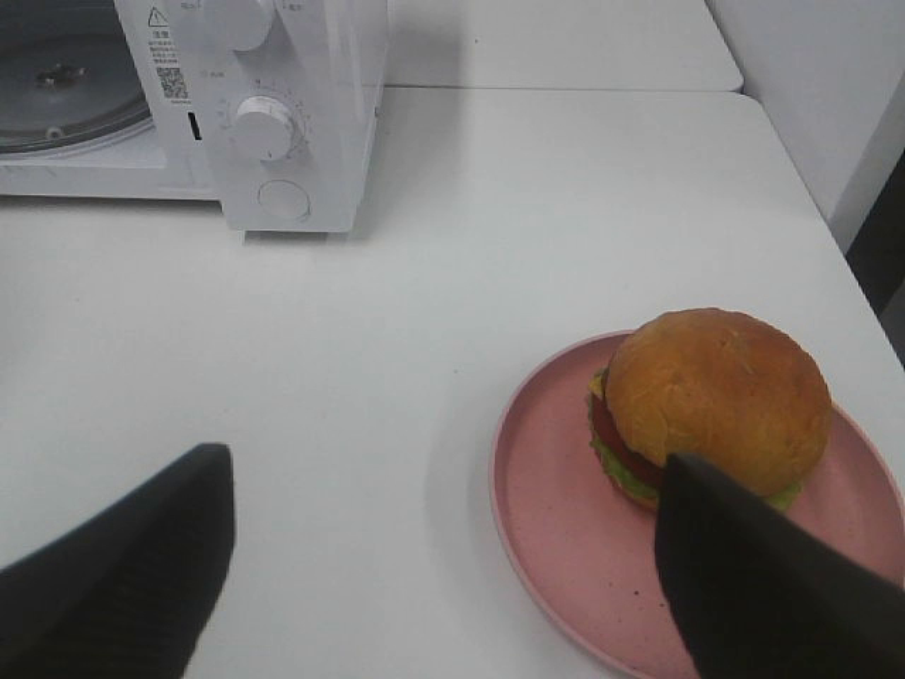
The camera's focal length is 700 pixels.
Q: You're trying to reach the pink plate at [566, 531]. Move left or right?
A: right
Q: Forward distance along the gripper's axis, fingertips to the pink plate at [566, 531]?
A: approximately 19 cm
